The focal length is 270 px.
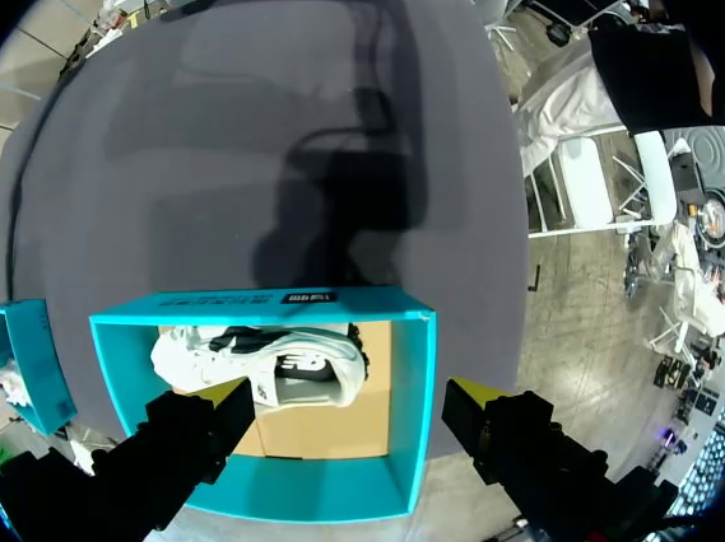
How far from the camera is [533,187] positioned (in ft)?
3.916

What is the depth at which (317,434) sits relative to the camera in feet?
1.195

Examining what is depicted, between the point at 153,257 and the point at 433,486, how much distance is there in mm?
2009

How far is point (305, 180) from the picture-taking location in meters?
0.336

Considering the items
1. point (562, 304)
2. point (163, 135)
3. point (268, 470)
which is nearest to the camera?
point (163, 135)

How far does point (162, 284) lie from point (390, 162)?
1.233 ft

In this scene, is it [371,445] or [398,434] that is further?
[371,445]

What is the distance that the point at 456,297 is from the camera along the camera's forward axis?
0.376 meters

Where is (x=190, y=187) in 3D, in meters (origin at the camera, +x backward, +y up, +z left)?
(-0.315, 0.122, 0.244)

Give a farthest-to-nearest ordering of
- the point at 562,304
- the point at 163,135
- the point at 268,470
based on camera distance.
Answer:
1. the point at 562,304
2. the point at 268,470
3. the point at 163,135

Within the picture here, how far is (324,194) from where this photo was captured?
0.340m

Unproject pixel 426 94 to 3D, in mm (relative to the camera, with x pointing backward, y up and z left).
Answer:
(-344, 273, -101)

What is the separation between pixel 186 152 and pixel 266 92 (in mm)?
148

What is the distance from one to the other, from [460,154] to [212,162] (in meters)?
0.361

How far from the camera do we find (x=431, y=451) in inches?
15.77

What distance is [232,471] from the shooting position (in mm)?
308

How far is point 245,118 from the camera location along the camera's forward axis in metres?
0.316

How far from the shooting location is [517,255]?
38.4cm

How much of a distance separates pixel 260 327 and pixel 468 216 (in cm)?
31.8

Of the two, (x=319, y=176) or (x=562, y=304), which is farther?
(x=562, y=304)

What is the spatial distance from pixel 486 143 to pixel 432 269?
22.4 cm

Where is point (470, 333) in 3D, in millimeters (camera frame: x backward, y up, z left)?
(-384, -96, -168)

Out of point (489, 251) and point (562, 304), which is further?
point (562, 304)
